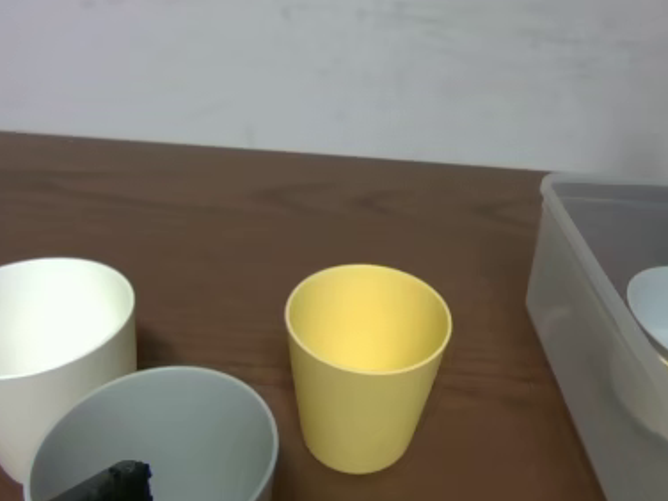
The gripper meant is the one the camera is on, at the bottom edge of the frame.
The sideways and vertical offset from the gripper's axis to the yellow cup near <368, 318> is 0.026 m to the left and 0.077 m down.
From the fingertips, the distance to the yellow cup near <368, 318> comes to 0.209 m.
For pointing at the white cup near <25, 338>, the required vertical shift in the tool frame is down.
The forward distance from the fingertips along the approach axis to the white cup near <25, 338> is 0.157 m.
